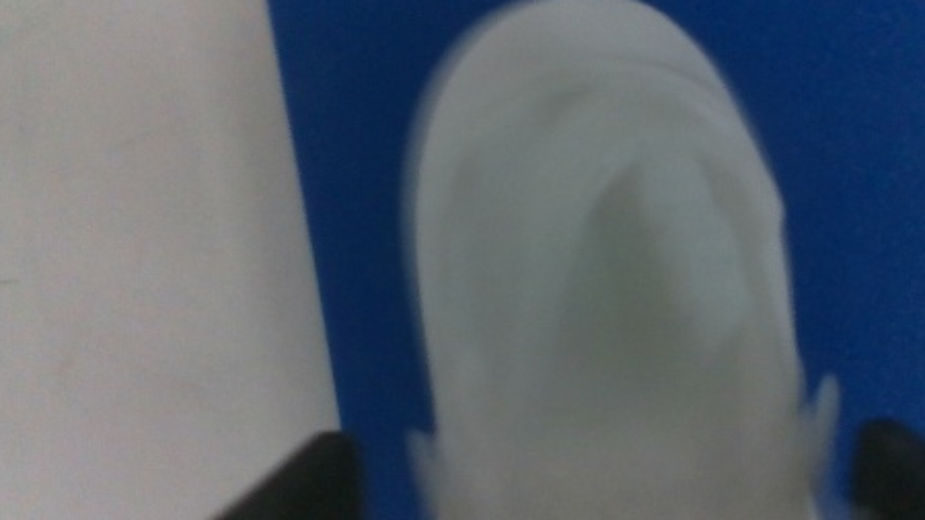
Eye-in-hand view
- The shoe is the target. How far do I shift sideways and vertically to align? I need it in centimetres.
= right: 0.1 and up: 1.7
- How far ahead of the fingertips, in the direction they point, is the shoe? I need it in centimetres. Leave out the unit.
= 2.7
